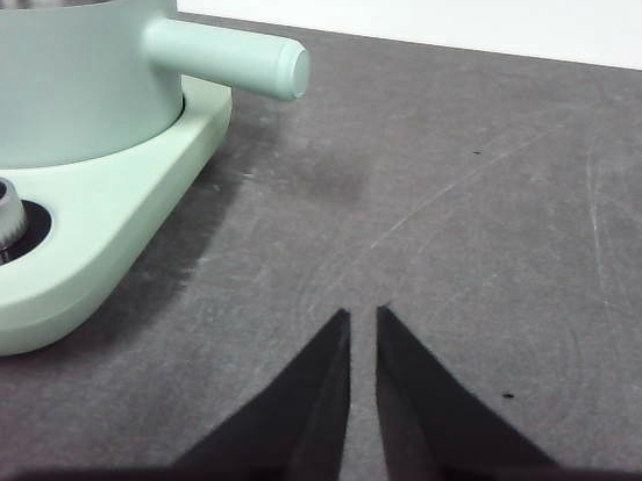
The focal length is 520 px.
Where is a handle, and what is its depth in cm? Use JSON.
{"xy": [261, 63], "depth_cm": 26.2}
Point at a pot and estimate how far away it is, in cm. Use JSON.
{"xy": [87, 45], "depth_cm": 25.1}
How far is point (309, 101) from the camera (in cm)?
51.0
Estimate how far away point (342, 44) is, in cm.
66.1
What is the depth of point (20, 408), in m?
0.219
